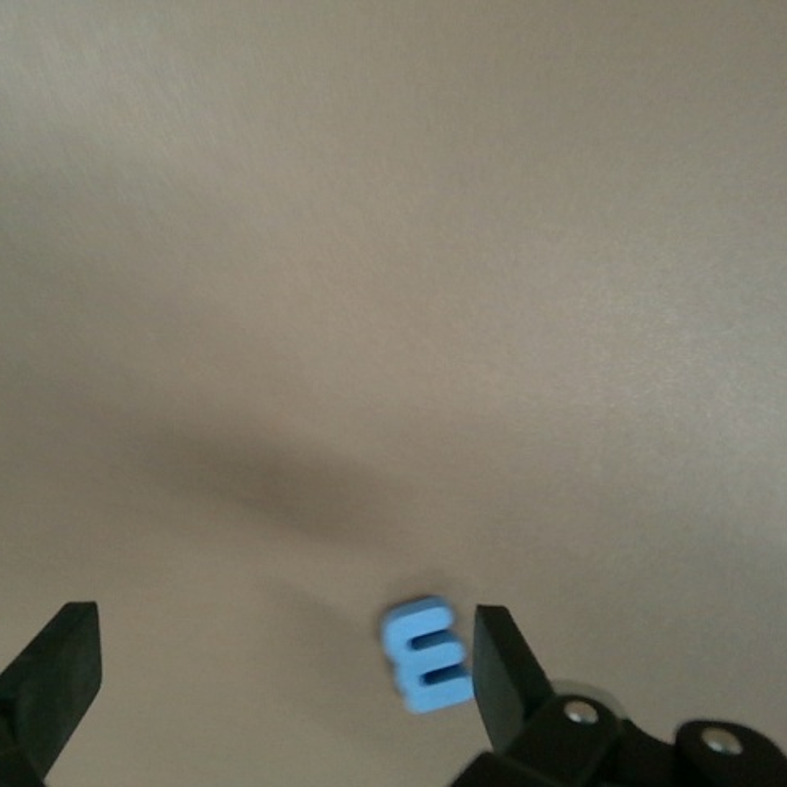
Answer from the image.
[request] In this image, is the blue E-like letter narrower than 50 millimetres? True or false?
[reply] true
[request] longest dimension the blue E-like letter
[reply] 38 millimetres
